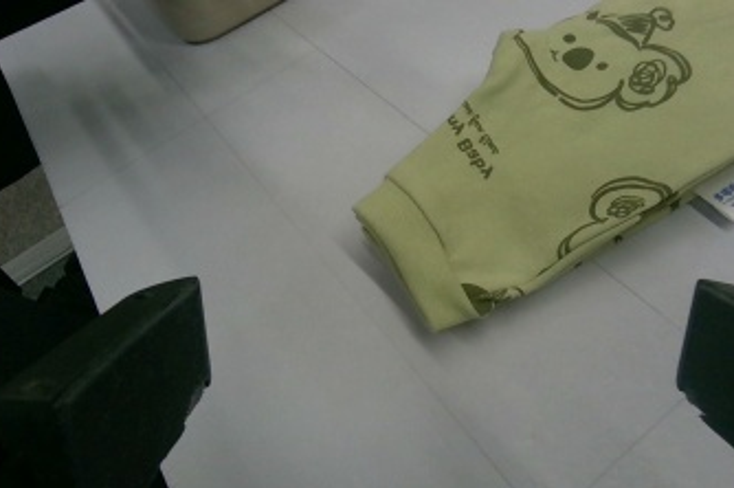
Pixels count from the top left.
Please check if the hemmed cuff seen at (398, 229)'s width goes beyond 40 millimeters. (Y/N) N
real length of the hemmed cuff seen at (398, 229)? 68 millimeters
